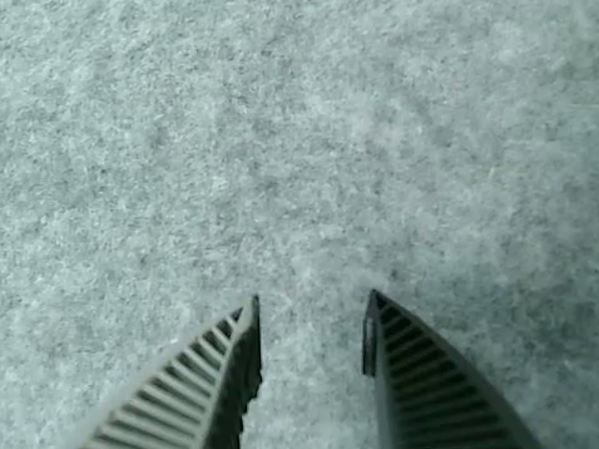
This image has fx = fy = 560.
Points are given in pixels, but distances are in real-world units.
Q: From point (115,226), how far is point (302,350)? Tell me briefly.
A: About 7.1 cm.
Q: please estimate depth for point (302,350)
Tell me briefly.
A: About 14.8 cm from the camera.
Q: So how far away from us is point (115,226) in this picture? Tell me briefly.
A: 17.6 cm, roughly.
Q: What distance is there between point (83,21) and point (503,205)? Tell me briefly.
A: About 15.4 cm.
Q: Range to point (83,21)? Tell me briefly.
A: Somewhere near 19.9 cm.
